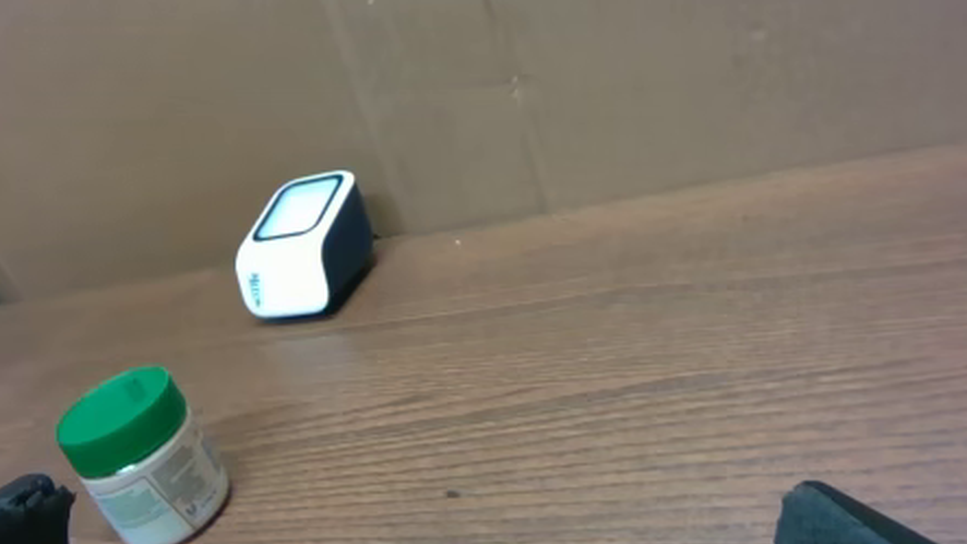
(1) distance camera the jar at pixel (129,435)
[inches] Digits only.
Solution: 14.4
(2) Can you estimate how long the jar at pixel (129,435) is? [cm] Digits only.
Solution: 10.0
